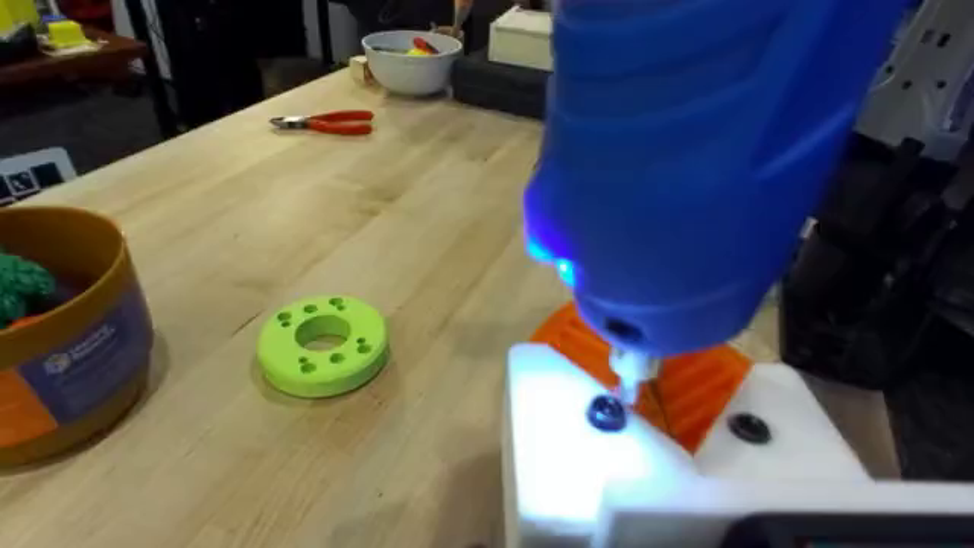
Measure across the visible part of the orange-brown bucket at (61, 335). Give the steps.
Real size ≈ 14.5 cm
Opposite edges: (76, 209), (76, 445)
Apparent size = 445 - 209 = 236 px
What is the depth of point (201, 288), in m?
0.45
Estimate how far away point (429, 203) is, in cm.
58.9
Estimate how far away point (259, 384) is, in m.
0.37
